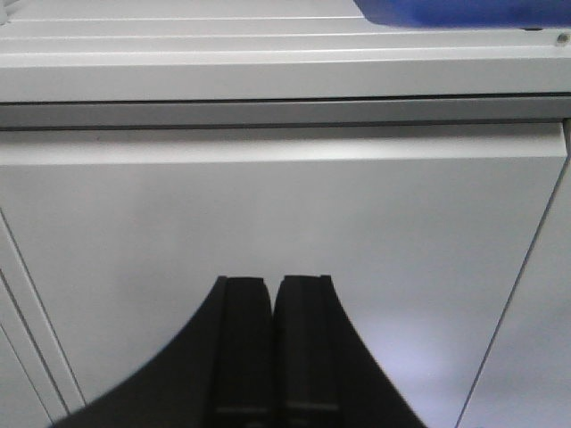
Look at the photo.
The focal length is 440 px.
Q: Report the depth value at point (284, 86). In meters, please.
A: Approx. 0.288 m.
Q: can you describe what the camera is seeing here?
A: the view is mostly a plain, pale grey flat surface with lighter horizontal ledges and a darker grey strip across the top. part of a smooth blue object pokes in at the upper right. two black gripper fingers reach in from the bottom, and they don't seem to be holding anything.
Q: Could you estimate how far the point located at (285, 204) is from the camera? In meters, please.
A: Approx. 0.347 m.
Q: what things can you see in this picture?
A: a pale grey panel, some whitish ledges, a dark grey strip, part of a blue object and a pair of black gripper fingers.
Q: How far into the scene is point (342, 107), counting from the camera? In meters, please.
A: Approx. 0.300 m.
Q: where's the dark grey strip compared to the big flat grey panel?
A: the dark grey strip runs above the big flat panel.
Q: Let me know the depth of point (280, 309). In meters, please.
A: Approx. 0.095 m.
